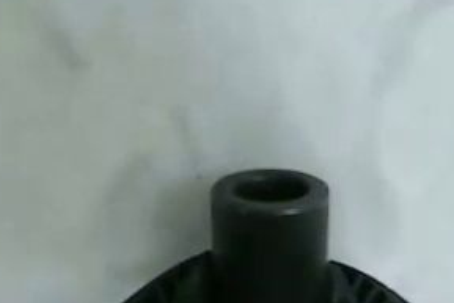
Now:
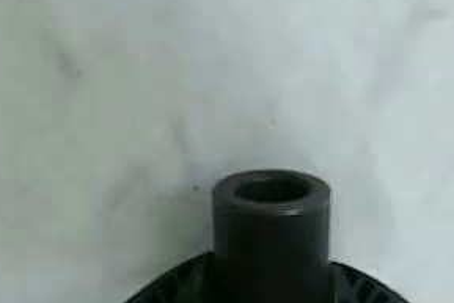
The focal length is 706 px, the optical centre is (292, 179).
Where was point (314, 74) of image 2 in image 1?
[317, 67]
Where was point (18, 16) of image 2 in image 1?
[18, 6]
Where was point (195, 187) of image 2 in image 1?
[196, 180]
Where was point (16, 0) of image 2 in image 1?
out of view
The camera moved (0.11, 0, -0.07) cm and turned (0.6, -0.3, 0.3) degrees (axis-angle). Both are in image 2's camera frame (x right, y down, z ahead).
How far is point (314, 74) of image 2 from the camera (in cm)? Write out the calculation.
Match in image 1: (317, 67)
Lens distortion: small
With the camera's turn undone = (317, 67) rotated by (-0.6, 0.3, -0.3) degrees = (320, 74)
Shift in x = 320 - 314 = 6 px, too small to triangulate
Depth ~ 13.7 cm
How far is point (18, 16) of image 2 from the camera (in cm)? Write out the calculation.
Match in image 1: (18, 6)
Lens distortion: small
With the camera's turn undone = (18, 6) rotated by (-0.6, 0.3, -0.3) degrees = (22, 16)
Shift in x = 22 - 18 = 4 px, too small to triangulate
Depth ~ 13.1 cm
